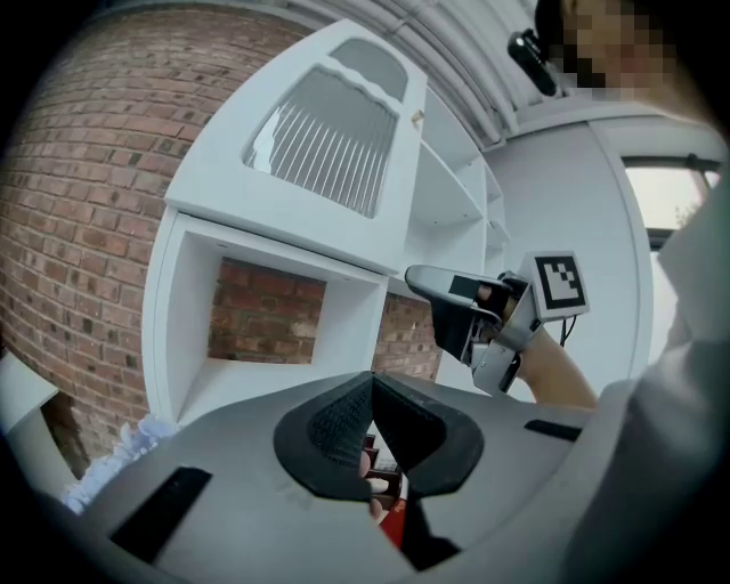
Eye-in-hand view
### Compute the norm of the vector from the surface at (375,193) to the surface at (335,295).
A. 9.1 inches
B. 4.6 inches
A.

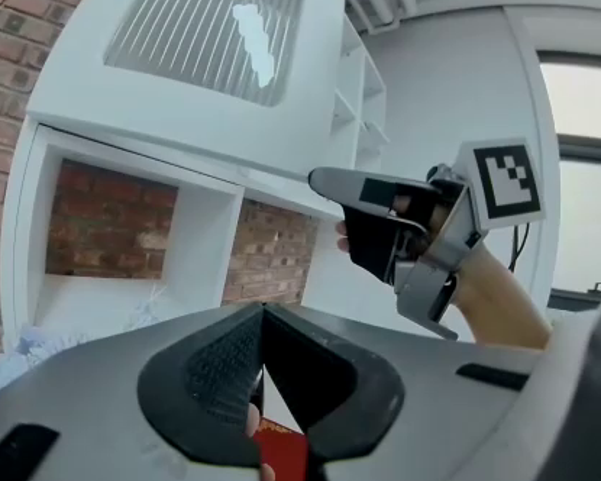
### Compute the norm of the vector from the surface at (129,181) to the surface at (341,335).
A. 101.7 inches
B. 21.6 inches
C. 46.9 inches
B.

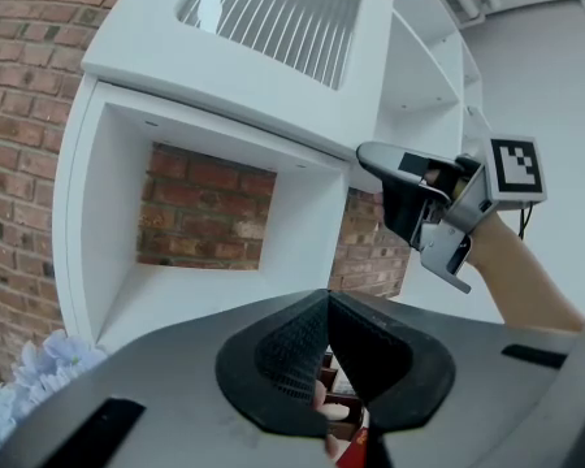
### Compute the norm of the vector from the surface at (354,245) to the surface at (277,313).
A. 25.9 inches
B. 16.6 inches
A.

